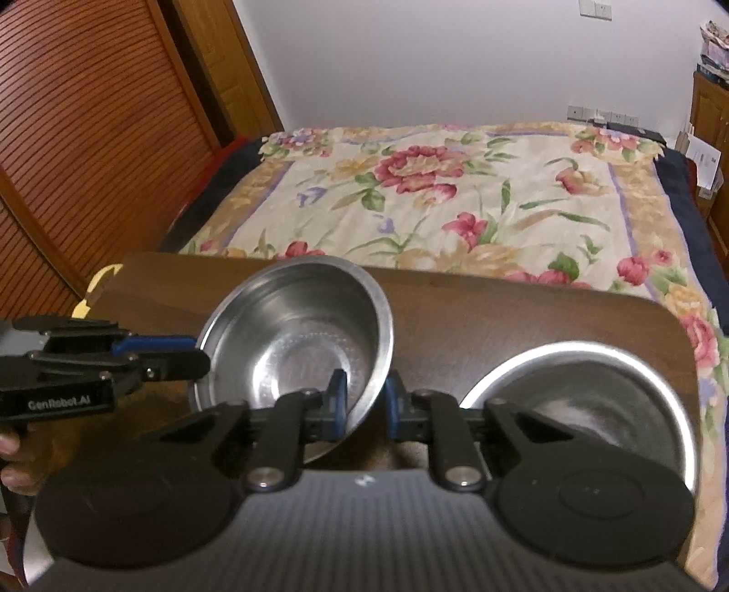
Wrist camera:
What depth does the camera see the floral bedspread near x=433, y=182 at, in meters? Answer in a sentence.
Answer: The camera is 0.803 m from the floral bedspread near x=433, y=182.
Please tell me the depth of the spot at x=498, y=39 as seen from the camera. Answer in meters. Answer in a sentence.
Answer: It's roughly 1.168 m from the lens.
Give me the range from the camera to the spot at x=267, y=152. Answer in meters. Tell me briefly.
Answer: Looks like 1.124 m.
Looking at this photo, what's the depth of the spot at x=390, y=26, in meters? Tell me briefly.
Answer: Depth: 1.297 m.
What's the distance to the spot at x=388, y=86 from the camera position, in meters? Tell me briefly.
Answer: 1.598 m or so.
